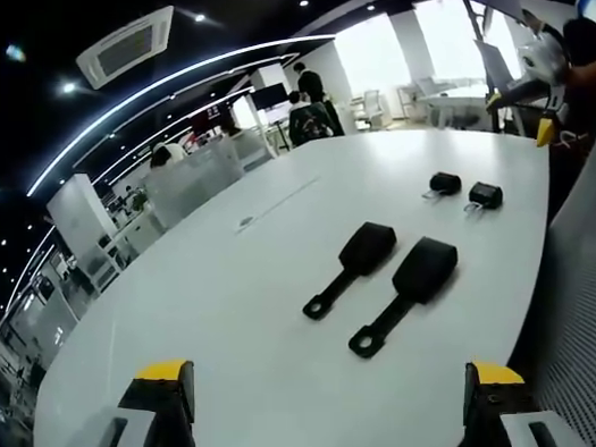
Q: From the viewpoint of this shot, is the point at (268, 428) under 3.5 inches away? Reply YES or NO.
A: NO
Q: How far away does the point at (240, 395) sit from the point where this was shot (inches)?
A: That's 8.3 inches.
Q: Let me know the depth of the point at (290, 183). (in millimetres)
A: Looks like 722 millimetres.
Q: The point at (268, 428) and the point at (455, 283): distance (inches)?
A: Just about 9.9 inches.
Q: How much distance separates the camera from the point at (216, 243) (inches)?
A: Estimated at 22.6 inches.
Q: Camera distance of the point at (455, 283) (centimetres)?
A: The camera is 21.9 centimetres from the point at (455, 283).
